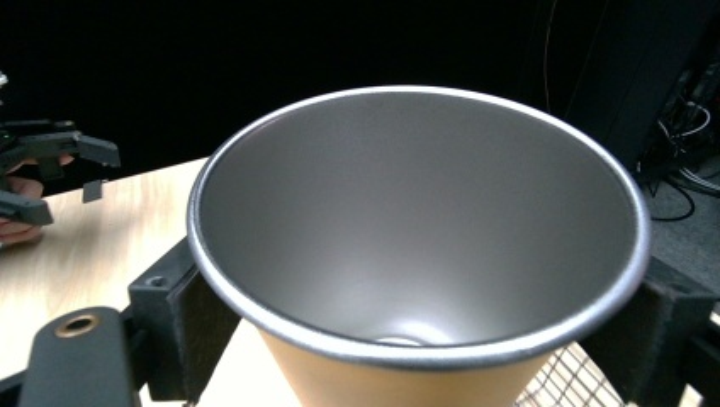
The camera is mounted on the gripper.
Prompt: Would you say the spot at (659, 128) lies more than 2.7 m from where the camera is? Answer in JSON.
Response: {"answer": false}

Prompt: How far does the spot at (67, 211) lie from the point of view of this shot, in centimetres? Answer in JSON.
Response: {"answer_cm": 45.8}

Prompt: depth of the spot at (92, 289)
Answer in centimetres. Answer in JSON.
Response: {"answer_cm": 36.2}

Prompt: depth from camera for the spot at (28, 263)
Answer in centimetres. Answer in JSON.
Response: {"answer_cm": 39.1}

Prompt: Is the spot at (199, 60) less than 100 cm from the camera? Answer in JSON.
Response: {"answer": true}

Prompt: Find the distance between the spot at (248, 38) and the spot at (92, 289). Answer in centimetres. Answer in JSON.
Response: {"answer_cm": 61.1}

